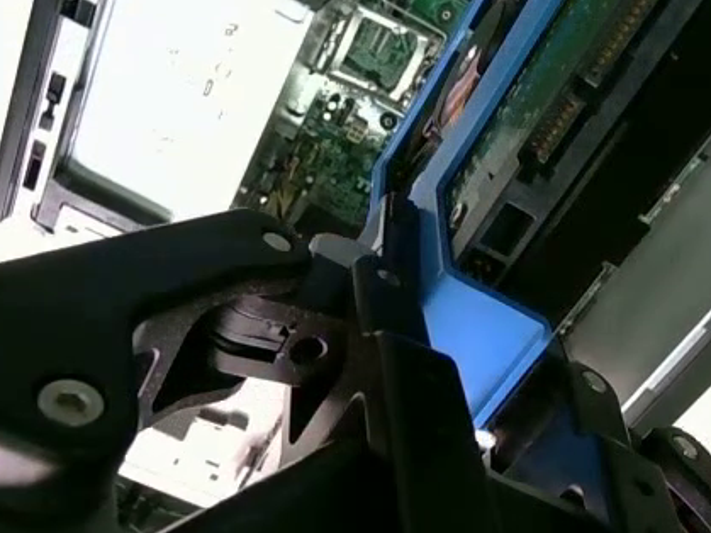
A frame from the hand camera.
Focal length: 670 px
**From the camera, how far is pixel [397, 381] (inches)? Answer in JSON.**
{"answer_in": 3.4}

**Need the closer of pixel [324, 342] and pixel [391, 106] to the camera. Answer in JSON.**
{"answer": "pixel [324, 342]"}

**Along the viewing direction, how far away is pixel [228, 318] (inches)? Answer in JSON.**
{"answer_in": 4.1}

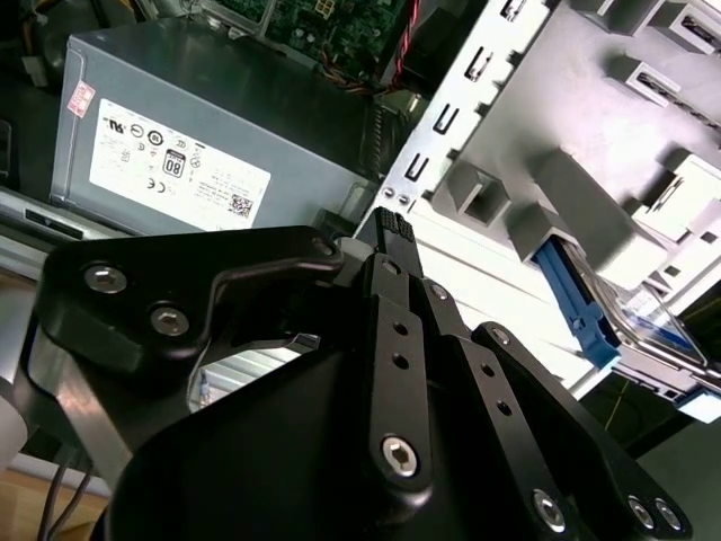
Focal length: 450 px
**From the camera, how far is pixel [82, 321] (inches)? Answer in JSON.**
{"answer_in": 2.6}

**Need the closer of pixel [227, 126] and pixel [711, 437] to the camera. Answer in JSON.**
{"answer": "pixel [227, 126]"}

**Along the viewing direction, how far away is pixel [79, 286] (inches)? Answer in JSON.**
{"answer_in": 2.7}

